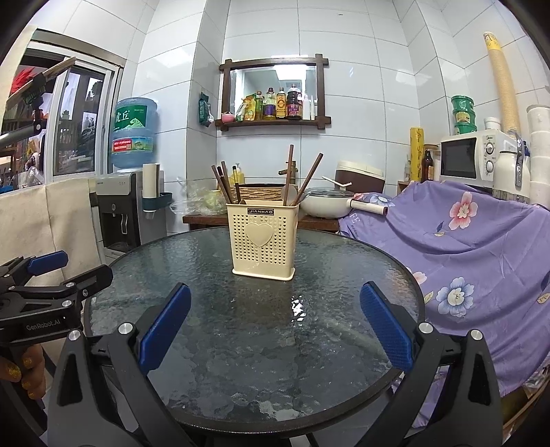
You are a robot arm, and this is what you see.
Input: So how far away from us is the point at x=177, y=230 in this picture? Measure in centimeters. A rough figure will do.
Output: 115 centimeters
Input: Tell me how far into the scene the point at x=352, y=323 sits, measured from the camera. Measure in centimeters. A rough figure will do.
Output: 29 centimeters
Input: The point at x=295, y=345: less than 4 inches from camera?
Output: No
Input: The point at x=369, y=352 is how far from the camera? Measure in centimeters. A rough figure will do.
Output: 22 centimeters
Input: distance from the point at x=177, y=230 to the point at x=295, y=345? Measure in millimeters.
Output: 1090 millimeters
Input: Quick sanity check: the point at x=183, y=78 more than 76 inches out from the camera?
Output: No
